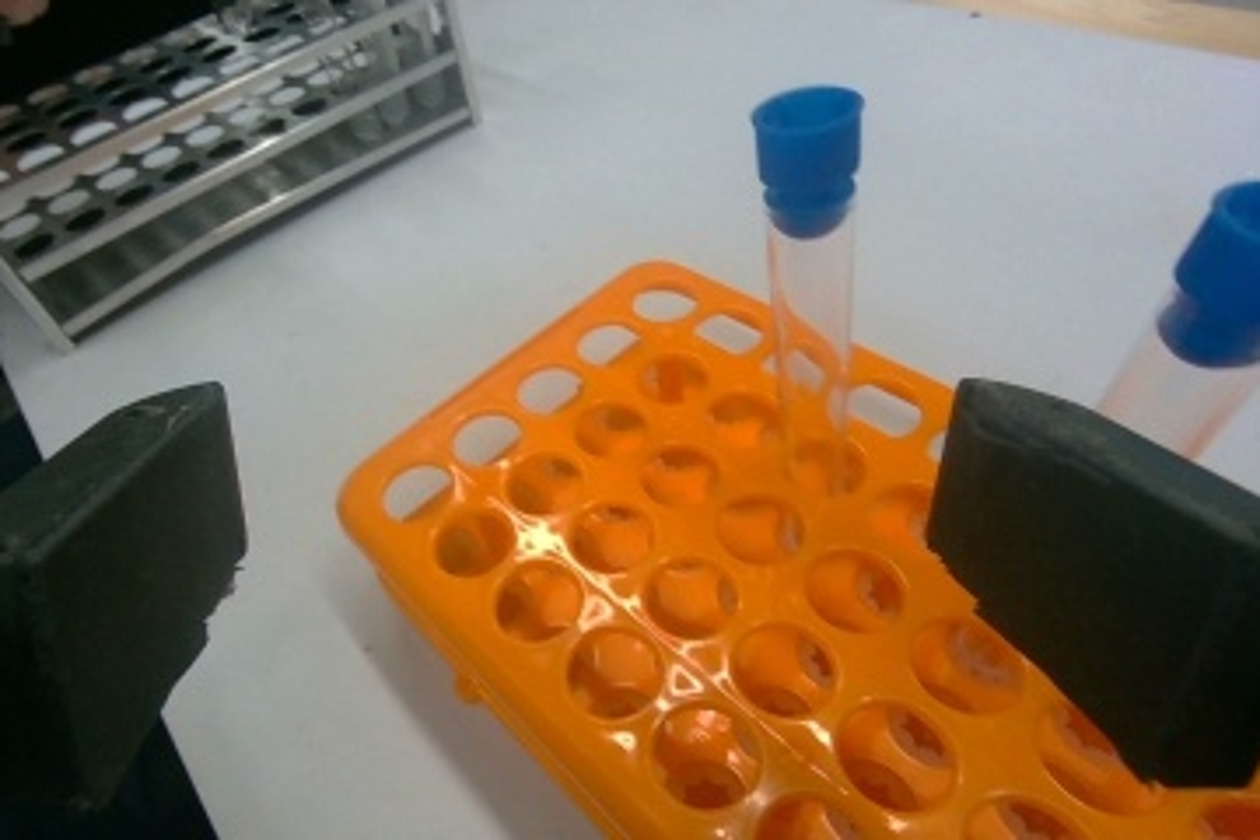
Input: Across the image, toward the metal rack located at (x=201, y=148), which way does the test tube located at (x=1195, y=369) need to go? Left or right? Answer in JSON.
Output: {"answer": "left"}
Input: If the orange rack located at (x=705, y=621) were picked up and set down at the test tube, which way would it have moved across the image: left or right? Answer in JSON.
Output: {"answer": "right"}
Input: From the camera's point of view, does the test tube need to move closer or farther to get to the orange rack located at (x=705, y=621)? Answer in JSON.
Output: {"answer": "farther"}
